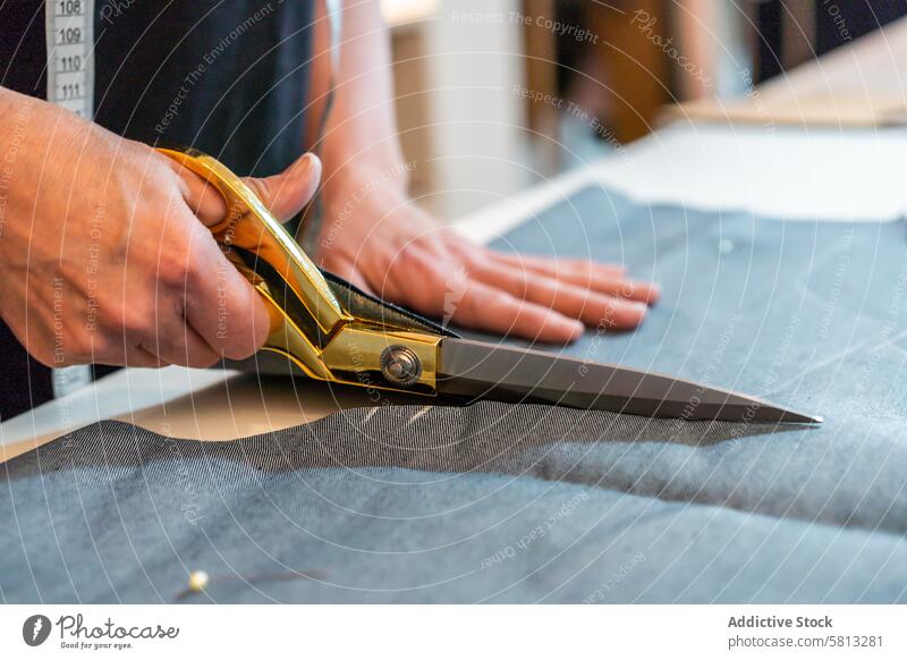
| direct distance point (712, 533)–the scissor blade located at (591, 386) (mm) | 80 |
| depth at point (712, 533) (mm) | 443 |
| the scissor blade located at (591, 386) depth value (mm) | 503 |
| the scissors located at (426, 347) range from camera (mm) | 511 |
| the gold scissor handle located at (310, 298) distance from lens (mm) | 511 |
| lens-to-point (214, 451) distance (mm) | 498 |
